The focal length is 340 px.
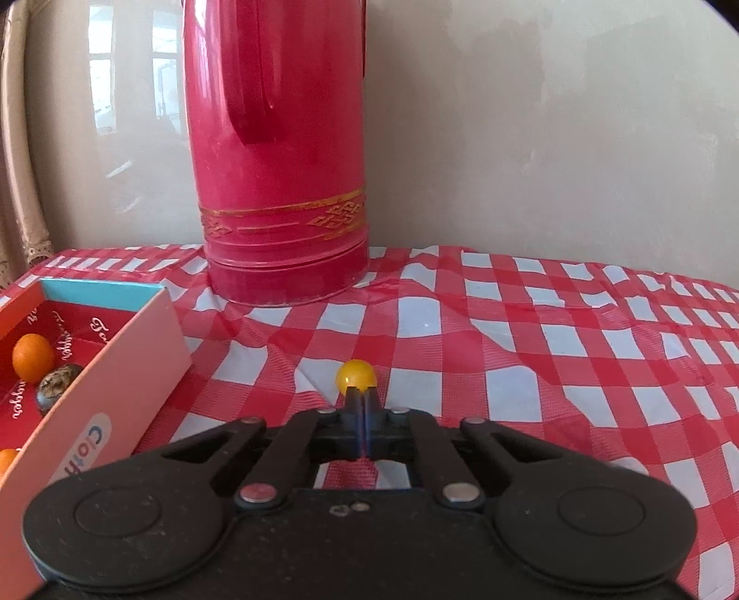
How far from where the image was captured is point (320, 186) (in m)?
0.227

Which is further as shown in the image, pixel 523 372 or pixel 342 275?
pixel 342 275

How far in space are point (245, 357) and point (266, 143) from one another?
138 millimetres

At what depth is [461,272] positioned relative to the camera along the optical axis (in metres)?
0.295

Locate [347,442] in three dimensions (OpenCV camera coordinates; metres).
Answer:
(-0.004, 0.036, 0.092)

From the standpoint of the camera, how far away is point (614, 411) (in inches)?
6.11

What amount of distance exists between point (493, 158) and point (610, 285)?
0.173m

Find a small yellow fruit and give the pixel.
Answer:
[356,375]

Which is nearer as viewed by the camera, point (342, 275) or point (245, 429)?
point (245, 429)

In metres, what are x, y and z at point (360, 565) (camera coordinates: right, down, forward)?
(0.000, 0.036, 0.040)

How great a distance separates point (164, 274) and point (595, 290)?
414 millimetres

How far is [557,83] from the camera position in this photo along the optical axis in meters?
0.246

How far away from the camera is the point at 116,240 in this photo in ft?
1.428

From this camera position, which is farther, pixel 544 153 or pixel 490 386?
pixel 544 153

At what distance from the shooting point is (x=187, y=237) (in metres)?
0.410

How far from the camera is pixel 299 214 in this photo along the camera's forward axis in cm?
22.9

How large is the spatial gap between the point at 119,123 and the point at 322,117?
36.2cm

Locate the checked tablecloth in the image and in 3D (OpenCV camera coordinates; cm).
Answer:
(531, 333), at (12.0, 1.3, 22.1)

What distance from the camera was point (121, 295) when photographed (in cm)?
18.3
